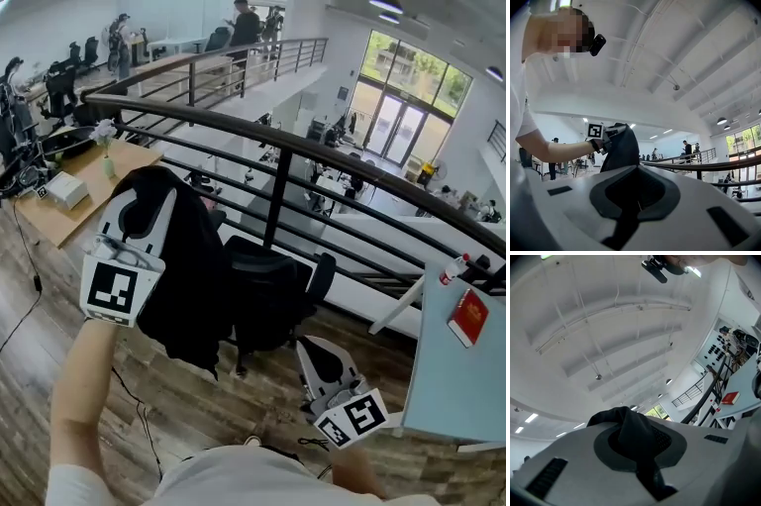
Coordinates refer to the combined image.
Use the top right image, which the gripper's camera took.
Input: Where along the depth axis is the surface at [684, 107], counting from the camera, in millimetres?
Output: 3538 mm.
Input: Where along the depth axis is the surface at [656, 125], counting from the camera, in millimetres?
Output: 2550 mm.
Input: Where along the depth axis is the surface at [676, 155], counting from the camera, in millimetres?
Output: 4183 mm.
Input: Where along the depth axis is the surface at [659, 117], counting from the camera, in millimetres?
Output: 2639 mm.
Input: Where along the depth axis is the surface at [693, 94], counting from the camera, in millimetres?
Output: 2695 mm.
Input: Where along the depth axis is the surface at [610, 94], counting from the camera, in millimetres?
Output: 2131 mm.
